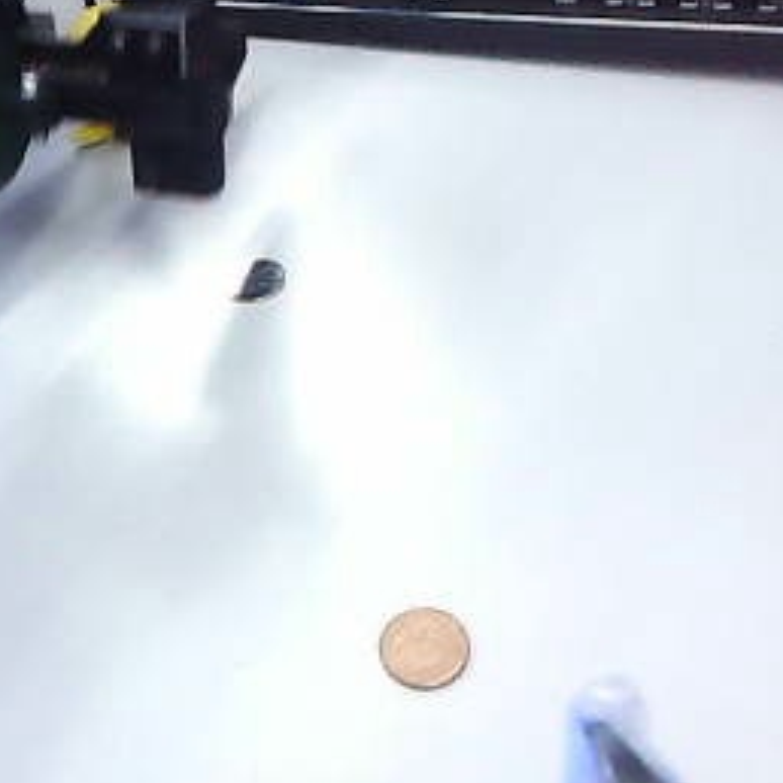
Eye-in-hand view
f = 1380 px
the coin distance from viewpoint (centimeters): 31
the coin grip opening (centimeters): 2
